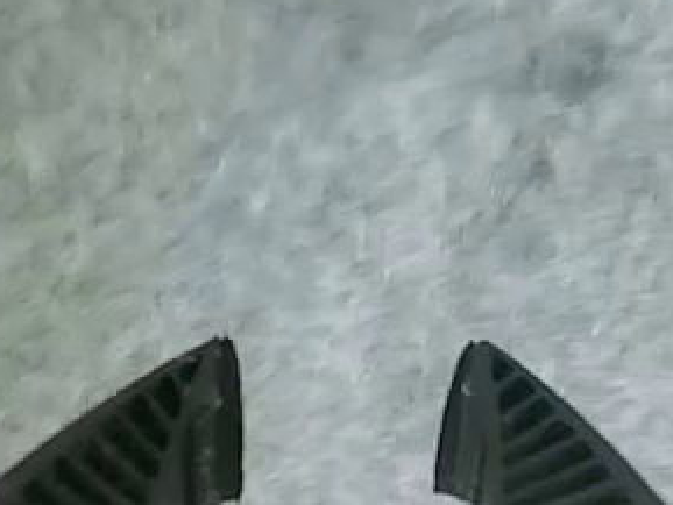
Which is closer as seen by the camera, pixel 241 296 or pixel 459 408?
pixel 459 408

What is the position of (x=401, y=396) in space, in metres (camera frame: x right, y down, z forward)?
(0.012, 0.026, 0.192)

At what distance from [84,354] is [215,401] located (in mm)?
72

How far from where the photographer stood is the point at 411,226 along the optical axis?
0.19 metres

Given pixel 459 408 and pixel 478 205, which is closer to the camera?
pixel 459 408

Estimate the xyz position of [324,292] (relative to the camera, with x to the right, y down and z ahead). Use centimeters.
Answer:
(-0.2, 0.7, 18.7)

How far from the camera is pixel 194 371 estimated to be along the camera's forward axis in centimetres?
12.6

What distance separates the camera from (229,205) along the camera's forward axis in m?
0.18

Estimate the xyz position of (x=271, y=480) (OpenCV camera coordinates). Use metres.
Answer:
(-0.012, 0.041, 0.194)

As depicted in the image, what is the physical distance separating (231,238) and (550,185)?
5.7 centimetres

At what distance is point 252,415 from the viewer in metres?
0.19

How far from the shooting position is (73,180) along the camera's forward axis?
0.18 m

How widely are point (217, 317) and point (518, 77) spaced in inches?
2.64

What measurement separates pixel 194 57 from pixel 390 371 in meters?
0.07

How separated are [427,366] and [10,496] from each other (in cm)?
10.3

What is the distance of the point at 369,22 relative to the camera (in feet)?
0.59

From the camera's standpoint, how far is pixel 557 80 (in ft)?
0.60

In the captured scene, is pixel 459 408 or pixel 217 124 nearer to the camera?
pixel 459 408

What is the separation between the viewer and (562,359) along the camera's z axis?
193mm

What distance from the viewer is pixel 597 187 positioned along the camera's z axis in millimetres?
188
